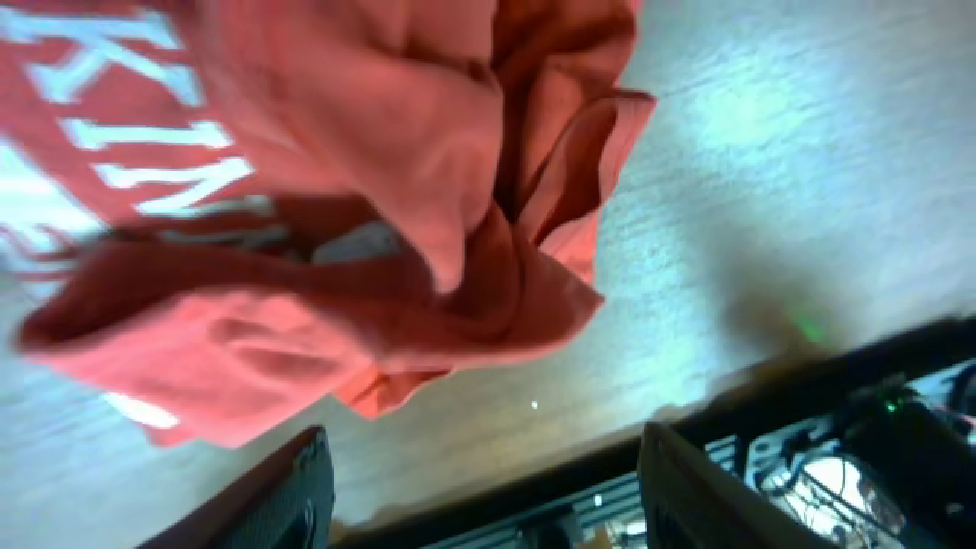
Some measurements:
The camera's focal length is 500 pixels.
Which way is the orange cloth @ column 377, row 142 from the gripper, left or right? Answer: left
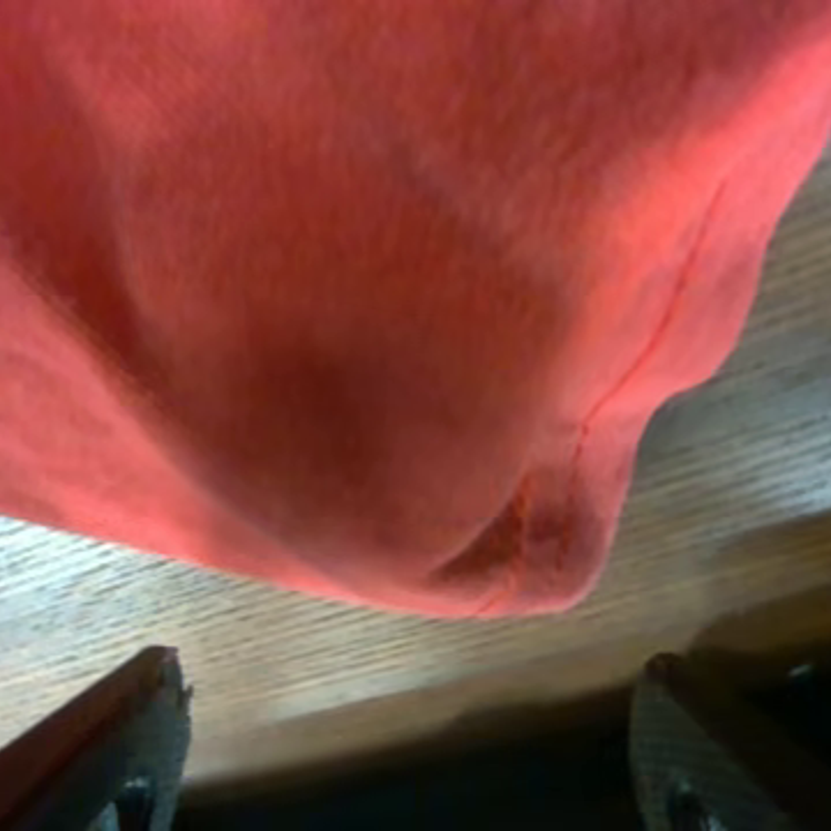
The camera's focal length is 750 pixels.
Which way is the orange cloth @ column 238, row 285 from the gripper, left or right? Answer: left
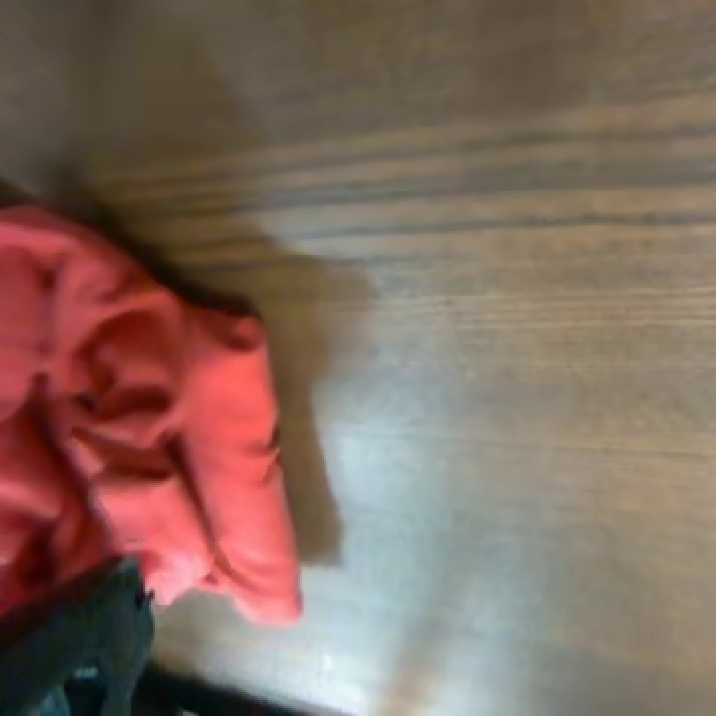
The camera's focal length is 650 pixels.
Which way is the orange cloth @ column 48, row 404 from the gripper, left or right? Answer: left
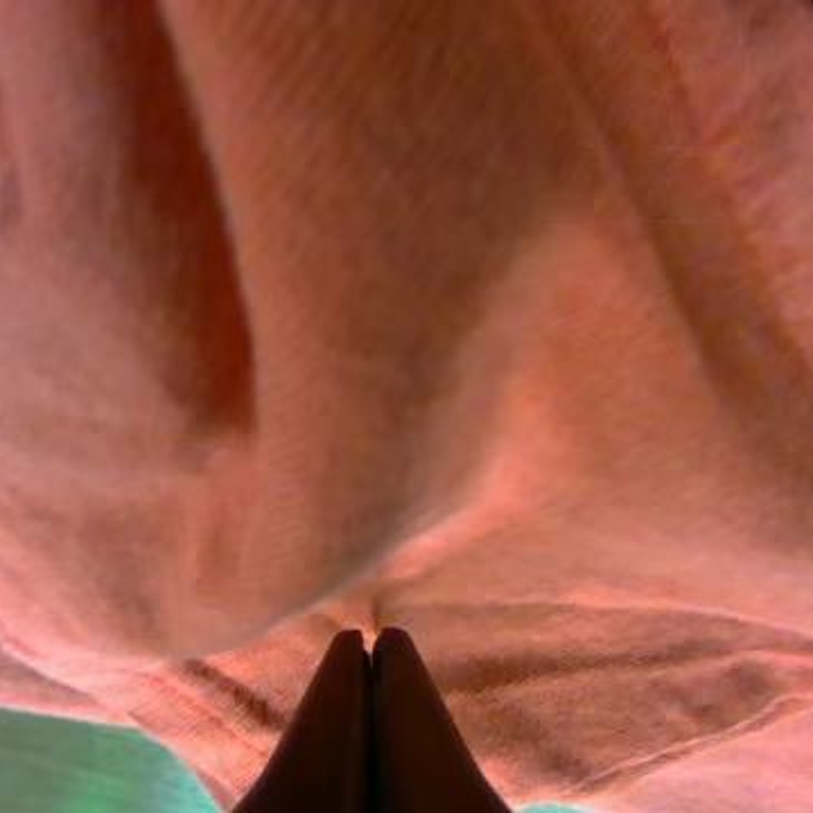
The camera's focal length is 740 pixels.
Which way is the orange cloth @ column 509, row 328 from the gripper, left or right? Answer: right
